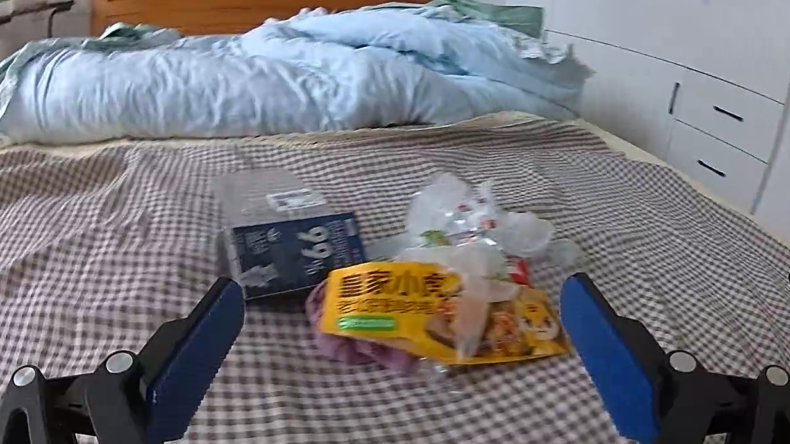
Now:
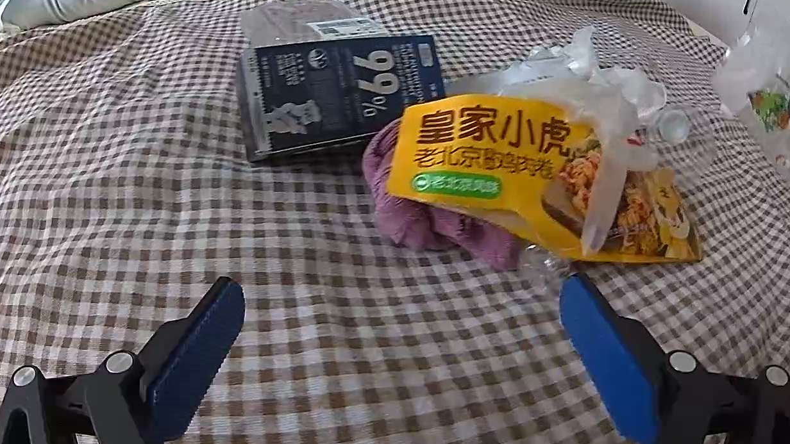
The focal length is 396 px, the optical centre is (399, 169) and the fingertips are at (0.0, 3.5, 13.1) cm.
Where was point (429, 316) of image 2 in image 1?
[353, 403]
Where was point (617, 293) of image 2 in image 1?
[494, 387]
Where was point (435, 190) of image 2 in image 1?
[352, 328]
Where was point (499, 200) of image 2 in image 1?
[395, 331]
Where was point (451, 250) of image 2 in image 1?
[371, 363]
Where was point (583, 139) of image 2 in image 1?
[455, 284]
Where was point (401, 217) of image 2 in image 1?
[333, 343]
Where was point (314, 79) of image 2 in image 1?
[272, 249]
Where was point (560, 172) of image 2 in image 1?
[439, 308]
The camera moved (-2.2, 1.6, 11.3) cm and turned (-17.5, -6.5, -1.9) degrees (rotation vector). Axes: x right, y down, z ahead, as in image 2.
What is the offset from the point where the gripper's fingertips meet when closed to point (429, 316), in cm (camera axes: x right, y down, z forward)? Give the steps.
Same point in image 1: (353, 403)
Lens distortion: too large to triangulate
Depth by eye: about 18.0 cm
Right of the camera: about 1.4 cm
Down from the camera: about 7.0 cm
From the fingertips = (right, down, depth) - fingertips = (1.4, 7.0, 18.0) - (0.0, 3.5, 13.1) = (1.4, 3.5, 4.9) cm
Would closing now pinch that exact spot? no
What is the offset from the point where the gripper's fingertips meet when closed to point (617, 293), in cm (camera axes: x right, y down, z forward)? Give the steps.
Same point in image 1: (494, 387)
Lens distortion: too large to triangulate
Depth by eye: about 19.7 cm
Right of the camera: about 12.6 cm
Down from the camera: about 7.2 cm
From the fingertips = (right, down, depth) - fingertips = (12.6, 7.2, 19.7) - (0.0, 3.5, 13.1) = (12.6, 3.7, 6.6) cm
Would closing now pinch that exact spot? no
